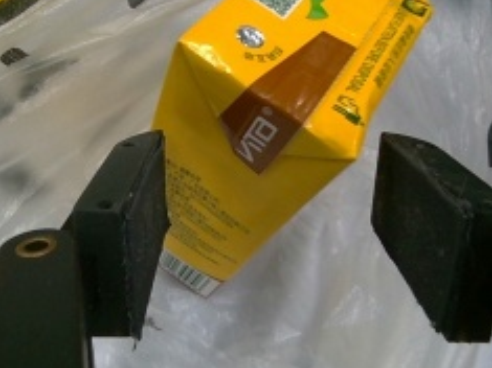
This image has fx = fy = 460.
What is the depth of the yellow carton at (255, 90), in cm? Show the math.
Actual span ≈ 3.9 cm
Edge pixels: (195, 27), (334, 174)
Span in the image = sqrt((334 - 195)^2 + (174 - 27)^2) = 202 px
Distance = focal length * actual span / span in the image = 460 * 3.9 / 202 = 8.9 cm
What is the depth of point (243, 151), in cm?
9.7
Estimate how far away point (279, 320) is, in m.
0.175
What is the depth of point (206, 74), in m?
0.088
